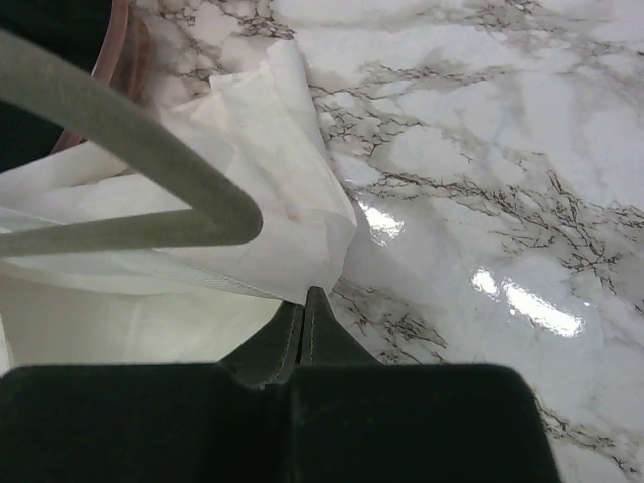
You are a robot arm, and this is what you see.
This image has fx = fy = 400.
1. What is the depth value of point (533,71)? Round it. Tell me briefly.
Somewhere near 31cm.
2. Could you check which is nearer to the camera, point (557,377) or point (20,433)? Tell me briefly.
That would be point (20,433).
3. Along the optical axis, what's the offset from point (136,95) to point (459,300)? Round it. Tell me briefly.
-10cm.
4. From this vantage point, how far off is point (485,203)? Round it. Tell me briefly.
Approximately 31cm.
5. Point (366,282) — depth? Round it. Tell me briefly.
Roughly 33cm from the viewpoint.
